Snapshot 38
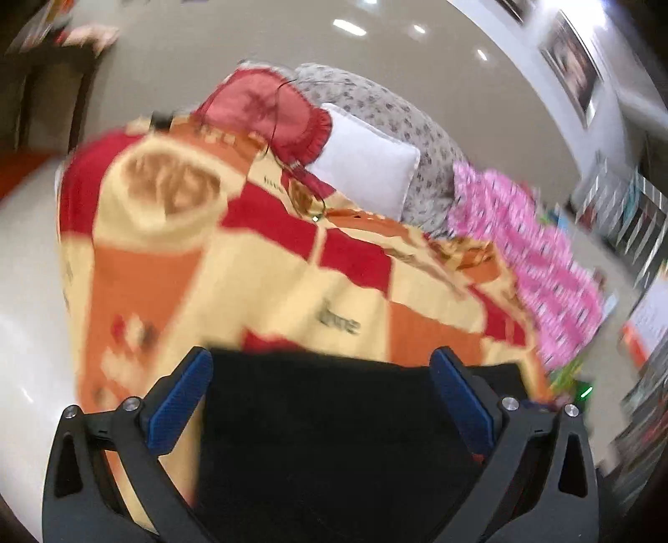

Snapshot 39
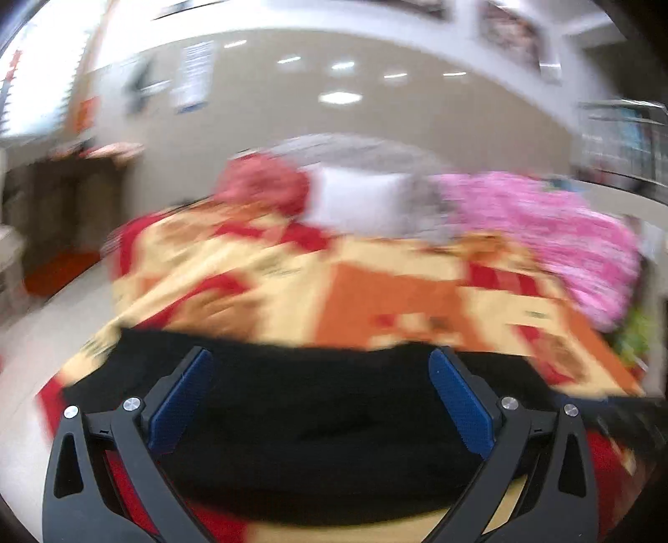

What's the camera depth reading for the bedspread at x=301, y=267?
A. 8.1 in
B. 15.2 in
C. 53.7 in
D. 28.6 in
B. 15.2 in
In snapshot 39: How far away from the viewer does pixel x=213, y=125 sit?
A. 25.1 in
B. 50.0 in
B. 50.0 in
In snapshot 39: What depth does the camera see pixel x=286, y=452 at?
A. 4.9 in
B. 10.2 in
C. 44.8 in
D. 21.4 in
A. 4.9 in
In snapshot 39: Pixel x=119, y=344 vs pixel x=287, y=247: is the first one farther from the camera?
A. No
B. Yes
A. No
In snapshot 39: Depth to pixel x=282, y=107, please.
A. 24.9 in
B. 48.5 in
B. 48.5 in
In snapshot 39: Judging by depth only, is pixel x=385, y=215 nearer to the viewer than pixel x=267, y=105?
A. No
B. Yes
B. Yes
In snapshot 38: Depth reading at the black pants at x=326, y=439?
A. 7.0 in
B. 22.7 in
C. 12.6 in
A. 7.0 in
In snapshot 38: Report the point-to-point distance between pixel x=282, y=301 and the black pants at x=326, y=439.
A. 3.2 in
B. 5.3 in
B. 5.3 in
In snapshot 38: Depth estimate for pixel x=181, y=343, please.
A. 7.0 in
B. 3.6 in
A. 7.0 in
